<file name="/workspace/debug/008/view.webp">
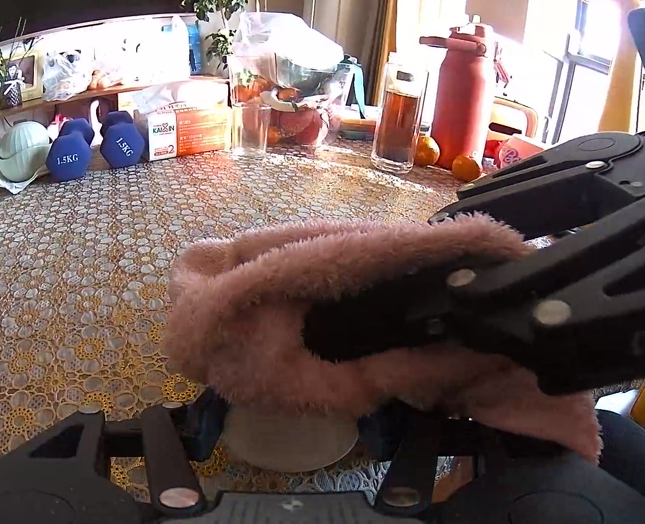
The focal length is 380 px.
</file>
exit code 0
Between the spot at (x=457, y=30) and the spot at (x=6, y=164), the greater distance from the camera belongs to the spot at (x=457, y=30).
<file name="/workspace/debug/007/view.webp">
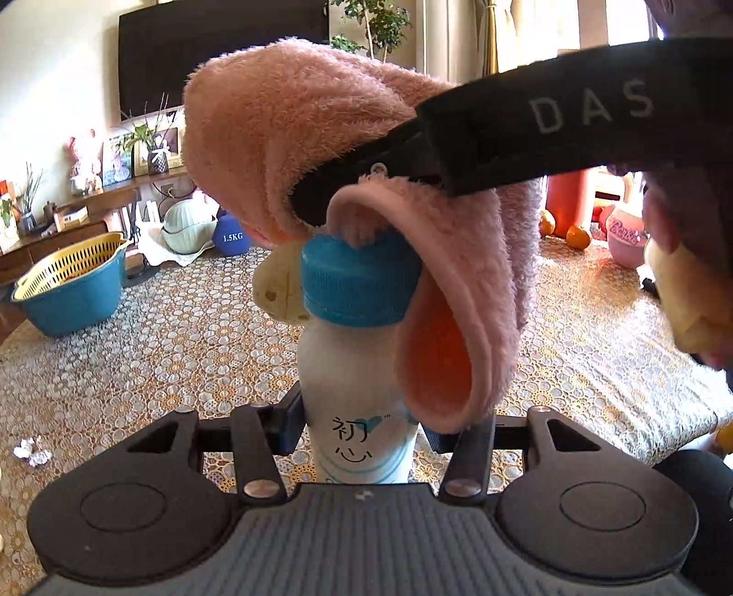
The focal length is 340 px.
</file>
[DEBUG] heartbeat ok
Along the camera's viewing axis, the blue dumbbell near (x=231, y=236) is 47.4 centimetres out.
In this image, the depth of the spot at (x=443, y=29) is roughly 133.7 centimetres.
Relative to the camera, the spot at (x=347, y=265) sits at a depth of 9.1 centimetres.
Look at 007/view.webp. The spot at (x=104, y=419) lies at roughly 22.1 centimetres from the camera.
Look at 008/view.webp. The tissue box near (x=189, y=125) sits 49.1 centimetres from the camera.
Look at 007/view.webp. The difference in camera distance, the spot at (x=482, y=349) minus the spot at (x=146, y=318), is -27.9 centimetres.
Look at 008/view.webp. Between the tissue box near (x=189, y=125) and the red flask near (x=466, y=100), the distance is 43.5 centimetres.
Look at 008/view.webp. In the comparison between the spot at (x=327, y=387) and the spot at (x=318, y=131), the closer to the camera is the spot at (x=327, y=387).
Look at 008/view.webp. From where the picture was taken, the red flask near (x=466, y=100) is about 55.6 centimetres away.
